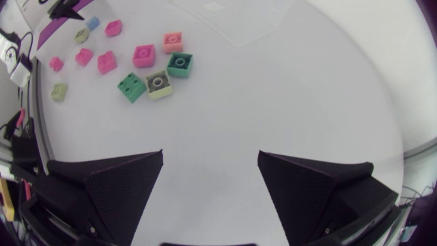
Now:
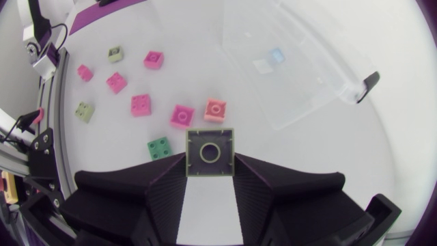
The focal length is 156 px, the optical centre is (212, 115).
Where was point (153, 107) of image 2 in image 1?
[119, 61]
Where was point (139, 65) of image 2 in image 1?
[102, 36]
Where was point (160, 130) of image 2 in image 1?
[127, 72]
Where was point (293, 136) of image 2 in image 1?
[260, 49]
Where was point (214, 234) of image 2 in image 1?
[205, 163]
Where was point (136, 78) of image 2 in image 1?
[100, 47]
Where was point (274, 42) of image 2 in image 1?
out of view
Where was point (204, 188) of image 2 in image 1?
[179, 111]
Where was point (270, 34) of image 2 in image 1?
out of view
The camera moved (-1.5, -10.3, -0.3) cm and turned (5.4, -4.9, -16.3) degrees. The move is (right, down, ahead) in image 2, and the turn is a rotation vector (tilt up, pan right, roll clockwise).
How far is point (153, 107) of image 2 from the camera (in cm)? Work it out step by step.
Match in image 1: (119, 61)
Lens distortion: too large to triangulate
Depth ≈ 25.6 cm
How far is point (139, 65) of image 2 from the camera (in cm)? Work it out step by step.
Match in image 1: (102, 36)
Lens distortion: too large to triangulate
Depth ≈ 29.4 cm
